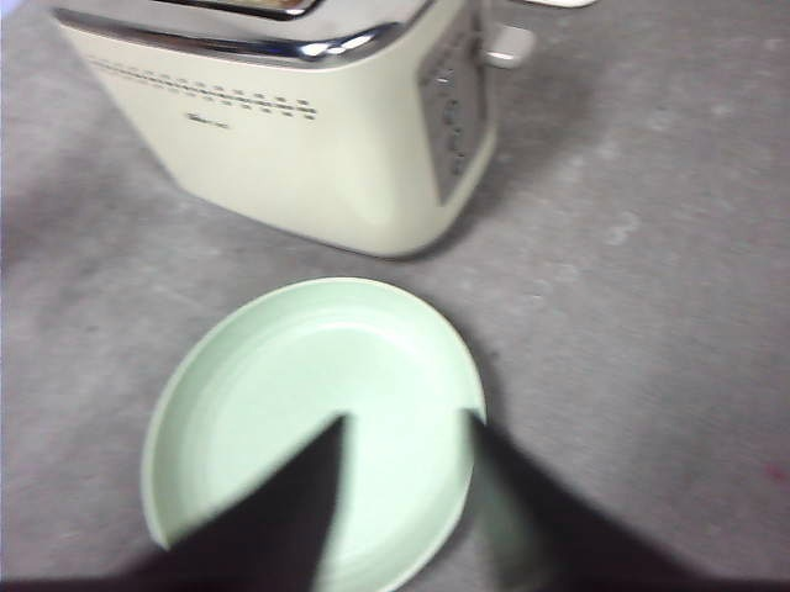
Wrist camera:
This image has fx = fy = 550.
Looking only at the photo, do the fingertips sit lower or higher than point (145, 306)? lower
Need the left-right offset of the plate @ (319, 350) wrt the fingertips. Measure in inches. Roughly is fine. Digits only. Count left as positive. +2
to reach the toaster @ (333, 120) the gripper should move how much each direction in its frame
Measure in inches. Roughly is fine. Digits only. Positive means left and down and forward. +1, -2, +8
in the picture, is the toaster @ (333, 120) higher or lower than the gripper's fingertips higher
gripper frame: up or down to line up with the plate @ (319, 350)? down
